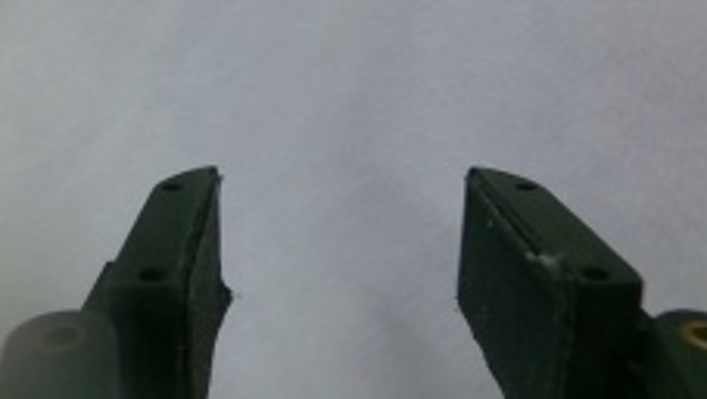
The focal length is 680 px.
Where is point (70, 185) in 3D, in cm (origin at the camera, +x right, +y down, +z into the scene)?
(-9.3, -0.5, 21.3)

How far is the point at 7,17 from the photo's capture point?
0.885ft

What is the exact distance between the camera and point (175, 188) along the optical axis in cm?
9.5

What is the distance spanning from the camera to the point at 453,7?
0.220 meters

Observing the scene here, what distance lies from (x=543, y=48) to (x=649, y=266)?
7.3 centimetres

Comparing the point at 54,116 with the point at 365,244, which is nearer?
the point at 365,244

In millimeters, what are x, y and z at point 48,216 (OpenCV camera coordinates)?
(-97, 6, 207)

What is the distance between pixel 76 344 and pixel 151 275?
0.011 meters

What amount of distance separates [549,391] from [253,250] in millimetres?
122

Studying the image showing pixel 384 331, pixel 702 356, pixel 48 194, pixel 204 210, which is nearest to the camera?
pixel 702 356

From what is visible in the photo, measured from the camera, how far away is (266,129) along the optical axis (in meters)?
0.210

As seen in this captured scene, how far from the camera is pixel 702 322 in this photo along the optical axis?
7.3cm

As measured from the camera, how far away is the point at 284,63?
0.729 ft

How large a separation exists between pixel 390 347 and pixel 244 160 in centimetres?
7.4

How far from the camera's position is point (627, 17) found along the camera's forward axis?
0.674ft

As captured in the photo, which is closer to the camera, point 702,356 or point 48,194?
point 702,356

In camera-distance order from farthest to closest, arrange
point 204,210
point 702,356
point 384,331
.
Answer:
point 384,331 → point 204,210 → point 702,356

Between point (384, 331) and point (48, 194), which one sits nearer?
point (384, 331)

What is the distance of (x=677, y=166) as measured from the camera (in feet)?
0.580

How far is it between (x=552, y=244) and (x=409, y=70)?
13.7 centimetres

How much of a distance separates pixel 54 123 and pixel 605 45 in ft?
0.595

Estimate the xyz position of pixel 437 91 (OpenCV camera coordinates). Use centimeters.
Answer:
(2.4, -3.2, 20.3)

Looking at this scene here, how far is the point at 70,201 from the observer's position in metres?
0.209
